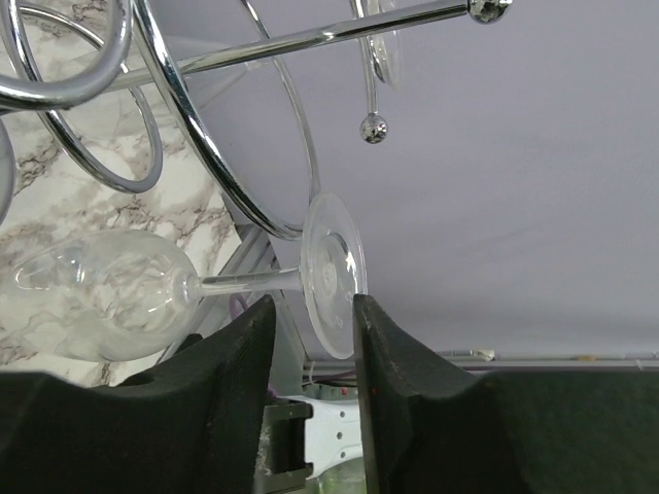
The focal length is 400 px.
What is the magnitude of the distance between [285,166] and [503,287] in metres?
0.34

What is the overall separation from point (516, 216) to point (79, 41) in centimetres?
48.9

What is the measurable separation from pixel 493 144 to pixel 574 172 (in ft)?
0.31

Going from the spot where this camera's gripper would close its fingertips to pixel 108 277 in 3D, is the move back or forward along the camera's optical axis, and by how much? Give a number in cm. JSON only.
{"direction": "forward", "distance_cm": 4.9}

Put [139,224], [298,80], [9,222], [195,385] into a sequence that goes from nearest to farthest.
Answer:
1. [195,385]
2. [9,222]
3. [139,224]
4. [298,80]

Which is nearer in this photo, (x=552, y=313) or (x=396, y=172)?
(x=396, y=172)

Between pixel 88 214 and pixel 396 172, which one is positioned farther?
pixel 396 172

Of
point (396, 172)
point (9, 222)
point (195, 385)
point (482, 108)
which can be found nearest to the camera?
point (195, 385)

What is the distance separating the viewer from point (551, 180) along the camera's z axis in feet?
1.52

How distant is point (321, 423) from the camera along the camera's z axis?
13.65 inches

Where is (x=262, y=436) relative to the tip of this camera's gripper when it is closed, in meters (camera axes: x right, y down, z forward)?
(-0.047, 0.122, 0.157)

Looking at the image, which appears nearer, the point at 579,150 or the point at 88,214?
the point at 88,214

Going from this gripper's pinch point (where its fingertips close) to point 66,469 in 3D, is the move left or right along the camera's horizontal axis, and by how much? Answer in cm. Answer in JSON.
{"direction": "left", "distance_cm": 1.8}

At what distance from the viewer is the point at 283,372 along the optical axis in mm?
639

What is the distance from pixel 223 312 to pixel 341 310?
1.210ft

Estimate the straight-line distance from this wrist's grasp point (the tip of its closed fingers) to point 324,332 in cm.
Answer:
1.3

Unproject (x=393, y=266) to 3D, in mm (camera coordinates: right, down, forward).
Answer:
(87, 20, 585)

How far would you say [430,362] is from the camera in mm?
83

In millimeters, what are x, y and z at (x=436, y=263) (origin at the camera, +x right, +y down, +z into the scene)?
(144, 16, 567)

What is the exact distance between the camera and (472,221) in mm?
518

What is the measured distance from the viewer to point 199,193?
0.48 m

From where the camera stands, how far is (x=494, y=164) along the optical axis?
47.0 centimetres

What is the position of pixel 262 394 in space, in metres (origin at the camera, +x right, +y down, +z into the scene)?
(-0.022, 0.043, 0.123)

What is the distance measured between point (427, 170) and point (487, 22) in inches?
14.75

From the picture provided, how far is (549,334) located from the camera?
0.60m

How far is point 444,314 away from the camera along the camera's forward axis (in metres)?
0.62

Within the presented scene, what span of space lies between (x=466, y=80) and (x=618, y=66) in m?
0.14
